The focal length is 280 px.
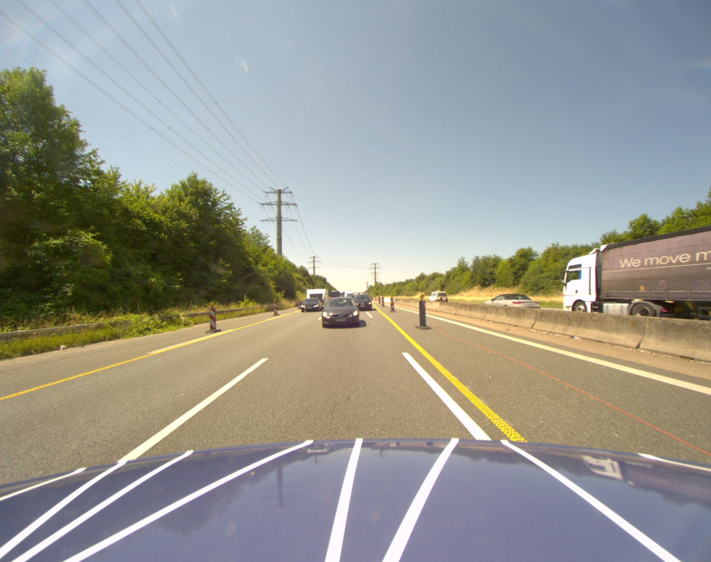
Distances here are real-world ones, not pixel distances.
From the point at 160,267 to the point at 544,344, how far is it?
27356mm

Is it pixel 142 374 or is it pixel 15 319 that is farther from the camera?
pixel 15 319

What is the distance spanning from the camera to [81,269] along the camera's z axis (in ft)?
46.8

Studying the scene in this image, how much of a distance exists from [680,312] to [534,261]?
42670 millimetres

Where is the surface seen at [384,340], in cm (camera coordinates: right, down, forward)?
(102, 214, 985)

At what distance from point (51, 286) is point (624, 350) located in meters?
23.1

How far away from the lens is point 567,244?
43.7m

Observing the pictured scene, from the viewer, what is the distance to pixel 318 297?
1370 inches

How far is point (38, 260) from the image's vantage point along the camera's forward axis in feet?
46.7

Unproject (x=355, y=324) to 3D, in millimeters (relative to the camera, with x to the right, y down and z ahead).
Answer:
(-6, 2063, 13133)

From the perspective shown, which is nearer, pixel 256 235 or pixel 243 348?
pixel 243 348

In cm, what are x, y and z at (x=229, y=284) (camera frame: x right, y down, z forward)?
(-1354, 44, 3062)

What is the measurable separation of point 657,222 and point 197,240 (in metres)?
63.7

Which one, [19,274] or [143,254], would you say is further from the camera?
[143,254]

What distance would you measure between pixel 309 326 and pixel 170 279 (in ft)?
49.4

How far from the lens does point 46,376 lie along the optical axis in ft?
22.2

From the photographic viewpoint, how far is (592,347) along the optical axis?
25.3 feet

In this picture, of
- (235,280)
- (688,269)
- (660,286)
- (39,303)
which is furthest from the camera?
(235,280)

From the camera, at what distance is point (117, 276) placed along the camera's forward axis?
57.3 feet

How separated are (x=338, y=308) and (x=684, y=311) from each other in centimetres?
1492

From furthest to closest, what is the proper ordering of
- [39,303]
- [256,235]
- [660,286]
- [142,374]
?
[256,235] > [39,303] > [660,286] > [142,374]

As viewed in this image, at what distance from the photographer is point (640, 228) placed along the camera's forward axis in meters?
39.7

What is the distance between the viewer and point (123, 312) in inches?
647
